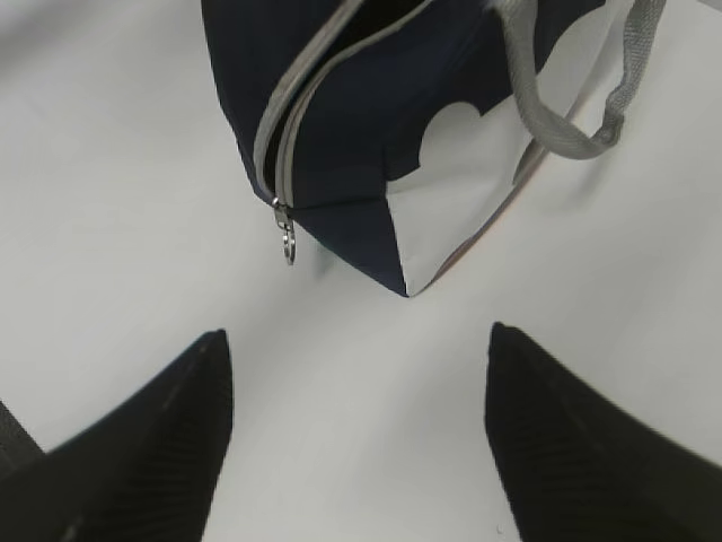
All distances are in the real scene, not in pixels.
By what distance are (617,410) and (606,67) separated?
0.42 meters

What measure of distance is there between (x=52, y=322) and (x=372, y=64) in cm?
29.6

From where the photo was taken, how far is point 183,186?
1.376 ft

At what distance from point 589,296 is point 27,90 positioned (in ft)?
1.55

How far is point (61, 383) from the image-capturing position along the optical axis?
14.23 inches

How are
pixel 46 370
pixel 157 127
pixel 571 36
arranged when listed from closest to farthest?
pixel 571 36 < pixel 46 370 < pixel 157 127

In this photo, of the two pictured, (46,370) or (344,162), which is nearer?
(344,162)

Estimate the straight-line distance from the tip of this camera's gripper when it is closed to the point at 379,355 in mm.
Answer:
236

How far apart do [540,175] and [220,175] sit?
0.24 m

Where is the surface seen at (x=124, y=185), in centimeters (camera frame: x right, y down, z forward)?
(-18.2, -4.9, 42.3)

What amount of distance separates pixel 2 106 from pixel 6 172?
0.07 m

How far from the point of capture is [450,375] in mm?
344

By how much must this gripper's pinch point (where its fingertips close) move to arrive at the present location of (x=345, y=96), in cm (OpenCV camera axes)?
(-0.6, -8.8, 10.3)

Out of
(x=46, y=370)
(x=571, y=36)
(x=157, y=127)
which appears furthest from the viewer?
(x=157, y=127)

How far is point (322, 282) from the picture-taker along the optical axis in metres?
0.38

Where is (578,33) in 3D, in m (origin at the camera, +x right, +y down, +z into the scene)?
(0.116, -0.118, 0.303)

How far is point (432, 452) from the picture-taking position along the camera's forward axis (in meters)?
0.33

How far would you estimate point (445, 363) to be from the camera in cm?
34.7

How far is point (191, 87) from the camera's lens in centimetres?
45.9

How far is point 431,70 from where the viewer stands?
226mm

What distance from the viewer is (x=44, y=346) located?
373mm

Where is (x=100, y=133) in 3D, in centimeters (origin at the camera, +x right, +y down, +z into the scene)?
(-21.0, -9.3, 44.6)

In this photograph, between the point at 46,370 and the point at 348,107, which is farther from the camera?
the point at 46,370

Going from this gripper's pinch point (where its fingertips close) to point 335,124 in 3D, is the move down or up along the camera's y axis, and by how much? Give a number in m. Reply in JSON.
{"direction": "up", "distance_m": 0.079}

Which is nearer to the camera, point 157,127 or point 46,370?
point 46,370

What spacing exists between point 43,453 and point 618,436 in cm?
36.5

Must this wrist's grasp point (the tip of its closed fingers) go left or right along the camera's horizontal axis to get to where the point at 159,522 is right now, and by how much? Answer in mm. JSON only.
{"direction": "left", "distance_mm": 28}
